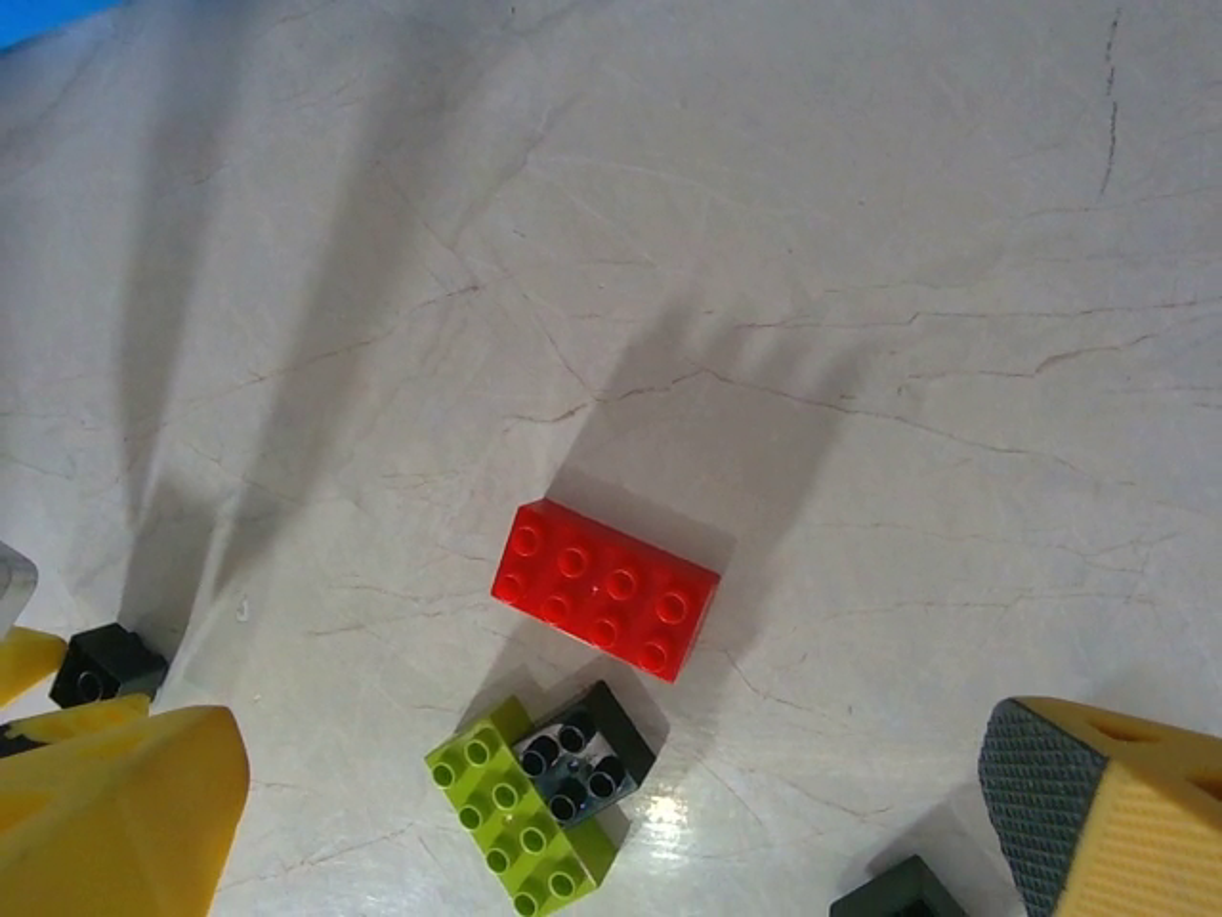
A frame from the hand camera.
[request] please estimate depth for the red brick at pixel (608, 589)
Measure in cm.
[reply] About 21.9 centimeters from the camera.
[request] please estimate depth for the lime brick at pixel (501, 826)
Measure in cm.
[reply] About 24.2 centimeters from the camera.
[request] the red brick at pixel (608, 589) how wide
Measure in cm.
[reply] Approximately 3.5 centimeters.
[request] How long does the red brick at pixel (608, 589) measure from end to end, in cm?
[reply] Looks like 6.3 centimeters.
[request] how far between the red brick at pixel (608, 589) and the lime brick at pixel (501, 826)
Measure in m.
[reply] The distance is about 0.091 meters.
